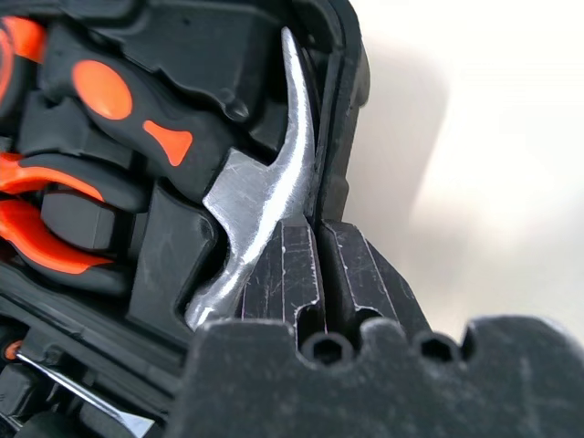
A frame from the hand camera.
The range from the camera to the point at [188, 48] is 12 cm.
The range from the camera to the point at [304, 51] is 11 cm.
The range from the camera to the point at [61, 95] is 15 cm.
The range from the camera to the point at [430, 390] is 4 cm.
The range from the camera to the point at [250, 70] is 11 cm.
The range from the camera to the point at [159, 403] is 13 cm.
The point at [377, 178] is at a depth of 14 cm.
